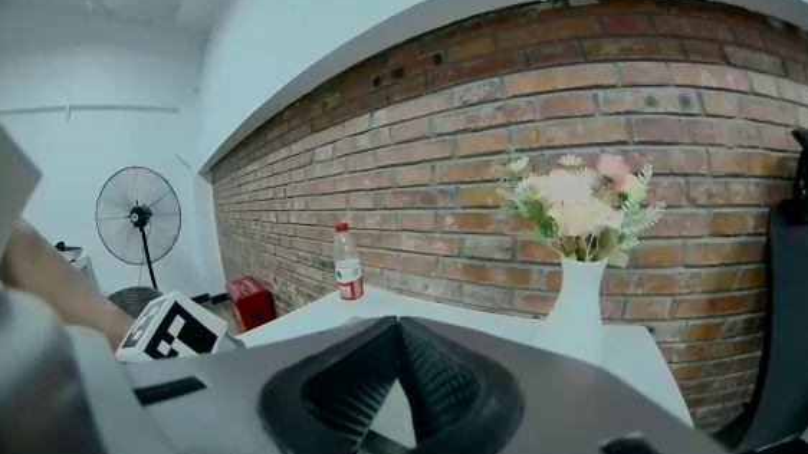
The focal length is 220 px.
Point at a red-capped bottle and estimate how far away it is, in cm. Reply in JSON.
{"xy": [347, 257], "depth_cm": 49.9}
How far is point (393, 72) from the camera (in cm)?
54.3
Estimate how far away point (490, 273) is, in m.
0.453
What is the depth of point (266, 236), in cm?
104.5
